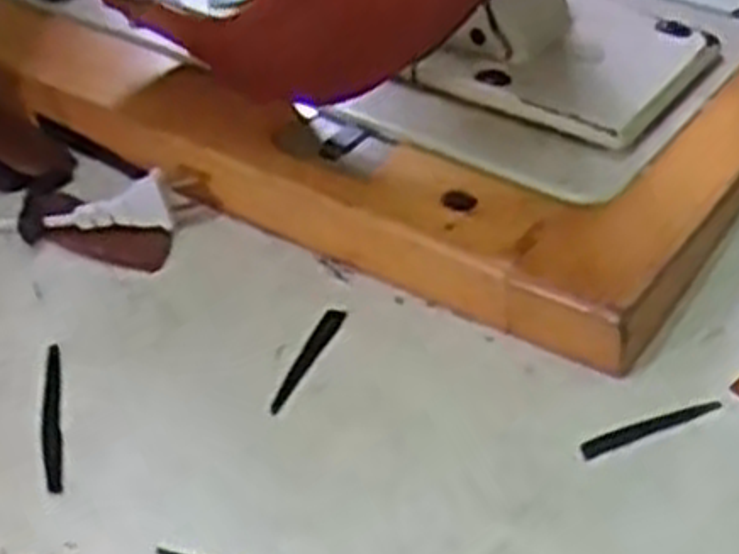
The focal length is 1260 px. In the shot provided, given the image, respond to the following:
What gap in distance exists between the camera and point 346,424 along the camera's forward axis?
0.446m

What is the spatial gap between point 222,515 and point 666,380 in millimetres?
163

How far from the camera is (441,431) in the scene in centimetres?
43.9

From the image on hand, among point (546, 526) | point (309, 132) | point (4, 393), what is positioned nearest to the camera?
point (546, 526)

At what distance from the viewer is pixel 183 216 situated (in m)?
0.532

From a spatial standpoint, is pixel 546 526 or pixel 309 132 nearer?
pixel 546 526

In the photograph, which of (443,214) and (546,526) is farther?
(443,214)

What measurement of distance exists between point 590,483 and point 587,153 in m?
0.148

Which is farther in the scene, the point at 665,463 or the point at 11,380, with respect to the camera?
the point at 11,380

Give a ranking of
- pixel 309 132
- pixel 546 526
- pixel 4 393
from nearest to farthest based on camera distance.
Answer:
1. pixel 546 526
2. pixel 4 393
3. pixel 309 132

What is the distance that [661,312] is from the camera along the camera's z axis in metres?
0.470

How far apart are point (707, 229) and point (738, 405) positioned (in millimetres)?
84

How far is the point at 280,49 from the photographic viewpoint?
0.505 meters

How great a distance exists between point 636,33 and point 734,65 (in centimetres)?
4.9

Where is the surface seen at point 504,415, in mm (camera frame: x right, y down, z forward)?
(48, 49, 444)

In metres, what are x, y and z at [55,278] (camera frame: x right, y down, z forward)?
(-0.128, 0.001, 0.514)

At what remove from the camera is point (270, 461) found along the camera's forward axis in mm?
436

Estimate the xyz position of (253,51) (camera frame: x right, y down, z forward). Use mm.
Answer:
(-47, -91, 512)

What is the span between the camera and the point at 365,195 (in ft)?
1.632

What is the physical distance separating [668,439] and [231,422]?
0.504 feet

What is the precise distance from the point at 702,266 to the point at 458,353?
104 mm

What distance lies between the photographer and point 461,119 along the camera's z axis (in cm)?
54.8

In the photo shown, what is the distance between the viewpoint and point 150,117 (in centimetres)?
55.0
